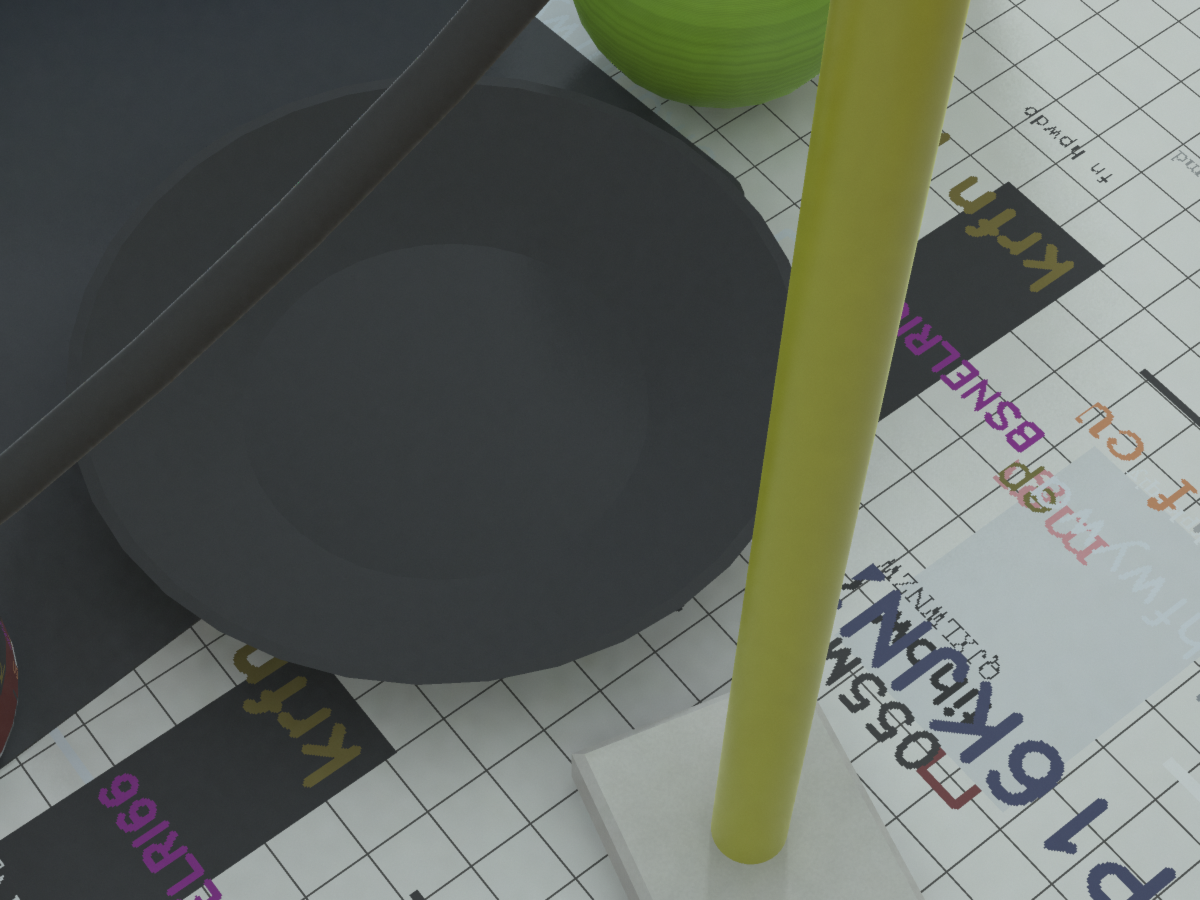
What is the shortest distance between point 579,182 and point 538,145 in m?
0.014

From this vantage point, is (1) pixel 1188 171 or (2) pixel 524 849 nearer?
(2) pixel 524 849

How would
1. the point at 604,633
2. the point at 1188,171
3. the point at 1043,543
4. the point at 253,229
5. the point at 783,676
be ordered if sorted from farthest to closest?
the point at 1188,171 → the point at 1043,543 → the point at 604,633 → the point at 783,676 → the point at 253,229

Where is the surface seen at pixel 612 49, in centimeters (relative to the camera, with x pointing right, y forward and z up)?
(0.3, 54.1, 9.8)

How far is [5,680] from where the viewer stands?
459 millimetres

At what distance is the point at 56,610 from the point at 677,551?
5.43 inches

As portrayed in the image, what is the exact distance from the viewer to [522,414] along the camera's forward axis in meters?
0.512

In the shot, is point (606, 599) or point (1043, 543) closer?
point (606, 599)

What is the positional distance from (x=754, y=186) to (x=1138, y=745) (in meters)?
0.172

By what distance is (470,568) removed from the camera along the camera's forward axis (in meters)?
0.490

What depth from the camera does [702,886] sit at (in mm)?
439

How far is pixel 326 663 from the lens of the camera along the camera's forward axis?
1.485 feet

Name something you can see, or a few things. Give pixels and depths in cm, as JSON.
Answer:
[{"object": "plate", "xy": [448, 390], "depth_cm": 51.6}]

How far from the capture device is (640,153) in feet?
1.748

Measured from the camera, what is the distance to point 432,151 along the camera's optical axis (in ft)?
1.774

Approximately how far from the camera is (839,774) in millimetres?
453

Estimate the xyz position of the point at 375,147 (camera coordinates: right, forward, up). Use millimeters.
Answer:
(-23, 229, 32)

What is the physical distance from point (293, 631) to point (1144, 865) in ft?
0.604
